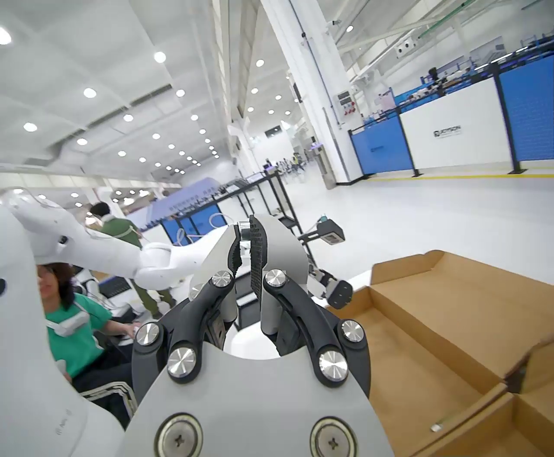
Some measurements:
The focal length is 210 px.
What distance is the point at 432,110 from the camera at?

2.582 m

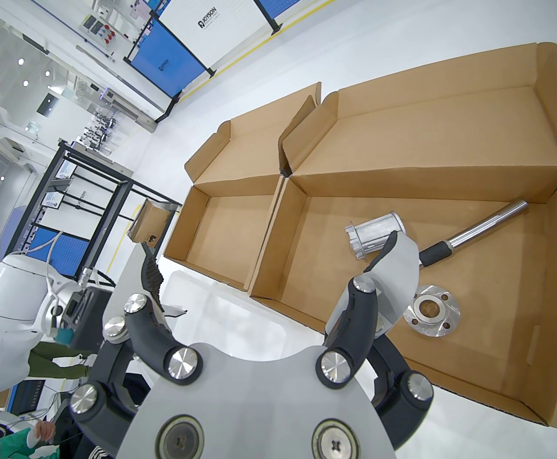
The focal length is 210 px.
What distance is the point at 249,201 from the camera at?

0.508 m

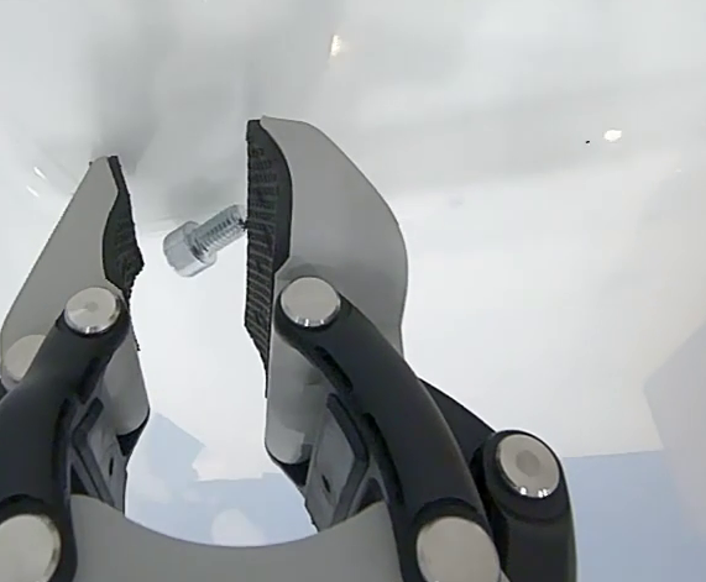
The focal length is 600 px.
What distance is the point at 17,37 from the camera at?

0.090 m

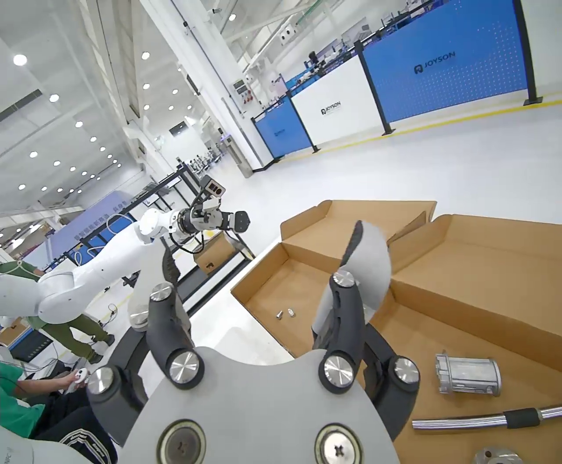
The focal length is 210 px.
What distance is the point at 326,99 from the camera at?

3.094 m

